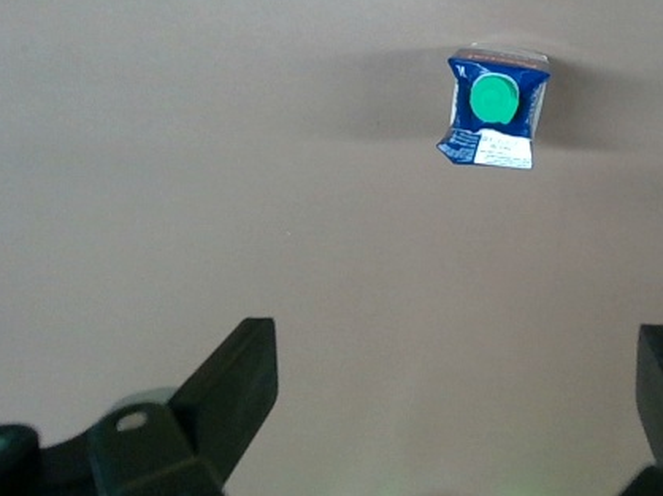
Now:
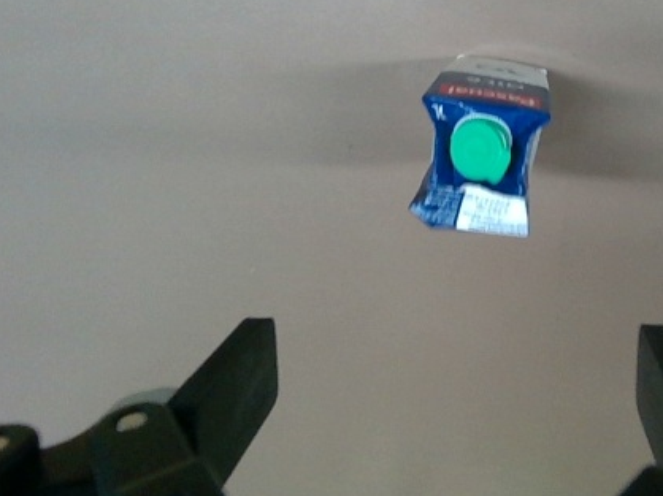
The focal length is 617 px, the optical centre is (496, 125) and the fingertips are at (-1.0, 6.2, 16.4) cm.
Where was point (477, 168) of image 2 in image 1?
[492, 112]
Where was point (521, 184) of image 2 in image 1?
[526, 128]
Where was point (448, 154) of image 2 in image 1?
[468, 104]
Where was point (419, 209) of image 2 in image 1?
[445, 147]
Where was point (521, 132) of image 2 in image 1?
[526, 87]
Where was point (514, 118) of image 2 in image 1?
[521, 75]
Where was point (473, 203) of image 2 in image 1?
[488, 143]
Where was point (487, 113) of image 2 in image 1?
[500, 72]
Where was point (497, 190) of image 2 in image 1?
[507, 133]
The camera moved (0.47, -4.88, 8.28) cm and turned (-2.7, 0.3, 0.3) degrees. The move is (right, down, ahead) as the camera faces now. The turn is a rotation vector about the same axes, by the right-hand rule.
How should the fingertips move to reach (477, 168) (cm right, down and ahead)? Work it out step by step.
In image 1: (492, 112)
Lens distortion: small
Corrected for the turn = (492, 112) rotated by (2.7, -0.3, -0.3) degrees = (489, 83)
Disparity in y = 83 − 168 = -85 px
Pixels from centre = 83 − 125 = -42 px
Depth = (focal length × move down − pixels from centre × move ahead) ÷ disparity = (617 × (-4.88) − (-42) × 8.28) ÷ (-85) = (-3010.96 − (-347.76)) ÷ (-85) = -2663.2 ÷ (-85) = 31.3 cm
Right of the camera = (x − centre x) × depth ÷ focal length = (477 − 496) × 31.3 ÷ 617 = -1.0 cm
Down from the camera = (y − centre y) × depth ÷ focal length = (168 − 125) × 31.3 ÷ 617 = 2.2 cm
Offset = (right, down, depth) − fingertips = (-1.0, 2.2, 31.3) − (-1.0, 6.2, 16.4) = (0.0, -4.0, 14.9) cm
Would the fingertips close on that exact spot? no
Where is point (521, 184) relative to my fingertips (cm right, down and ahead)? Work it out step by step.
In image 1: (526, 128)
Lens distortion: small
Corrected for the turn = (526, 128) rotated by (2.7, -0.3, -0.3) degrees = (523, 99)
Disparity in y = 99 − 184 = -85 px
Pixels from centre = 99 − 125 = -26 px
Depth = (focal length × move down − pixels from centre × move ahead) ÷ disparity = (617 × (-4.88) − (-26) × 8.28) ÷ (-85) = (-3010.96 − (-215.28)) ÷ (-85) = -2795.68 ÷ (-85) = 32.9 cm
Right of the camera = (x − centre x) × depth ÷ focal length = (521 − 496) × 32.9 ÷ 617 = 1.3 cm
Down from the camera = (y − centre y) × depth ÷ focal length = (184 − 125) × 32.9 ÷ 617 = 3.1 cm
Offset = (right, down, depth) − fingertips = (1.3, 3.1, 32.9) − (-1.0, 6.2, 16.4) = (2.3, -3.1, 16.5) cm
Would the fingertips close on that exact spot? no
